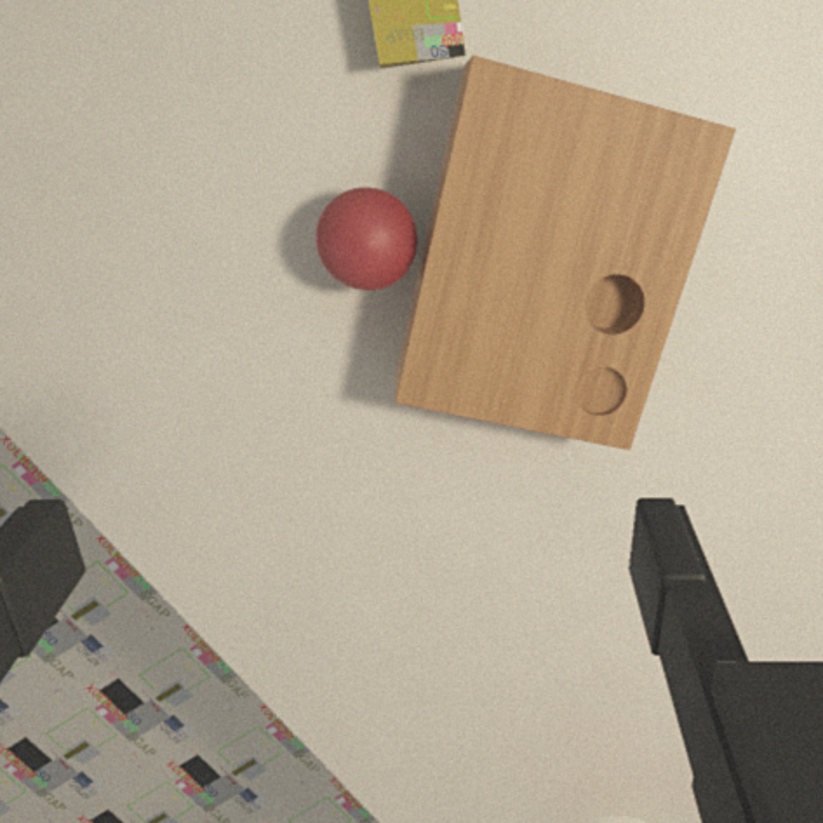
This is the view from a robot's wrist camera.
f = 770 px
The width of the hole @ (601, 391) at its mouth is 1.0 inches.
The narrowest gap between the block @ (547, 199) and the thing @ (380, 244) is 0.2 inches.
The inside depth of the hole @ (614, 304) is 0.6 inches.
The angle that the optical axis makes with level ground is 71 degrees.
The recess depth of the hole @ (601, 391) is 0.2 inches.
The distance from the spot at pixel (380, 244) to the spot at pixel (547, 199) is 3.2 inches.
